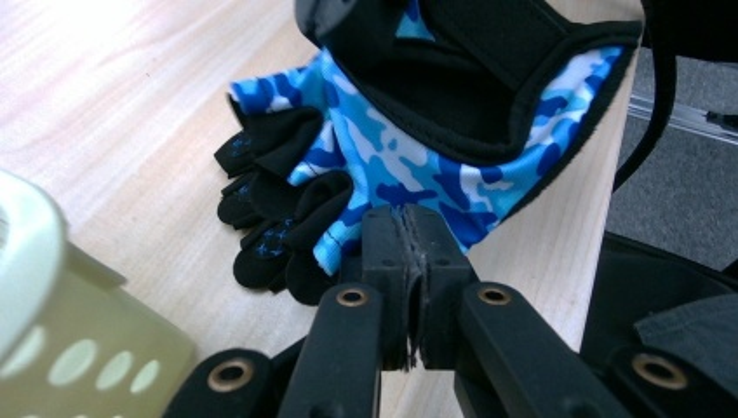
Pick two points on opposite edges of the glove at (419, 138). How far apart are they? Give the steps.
Physical size ≈ 10.0 cm
Edge pixels: (295, 187), (629, 57)
Apparent size = √((629 − 295)² + (187 − 57)²) = 358 px
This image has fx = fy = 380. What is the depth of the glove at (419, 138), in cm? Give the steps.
Depth = focal length × physical size ÷ apparent size = 380 × 10.0 ÷ 358 = 10.6 cm
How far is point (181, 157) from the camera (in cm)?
16.8
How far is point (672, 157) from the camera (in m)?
0.981
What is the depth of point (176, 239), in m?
0.148
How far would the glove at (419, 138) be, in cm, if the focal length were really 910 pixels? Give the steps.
Depth = focal length × physical size ÷ apparent size = 910 × 10.0 ÷ 358 = 25.4 cm
